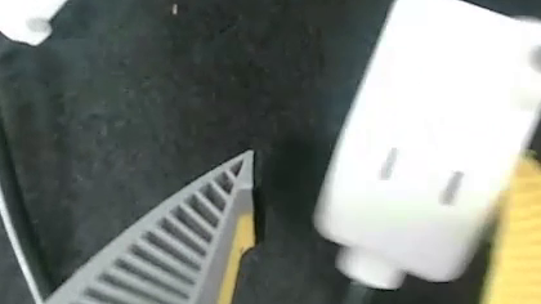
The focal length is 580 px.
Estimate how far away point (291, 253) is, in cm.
13.3
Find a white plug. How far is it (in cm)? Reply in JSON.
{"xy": [451, 99], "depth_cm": 11.0}
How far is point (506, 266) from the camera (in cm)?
9.3
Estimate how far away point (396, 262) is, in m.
0.115
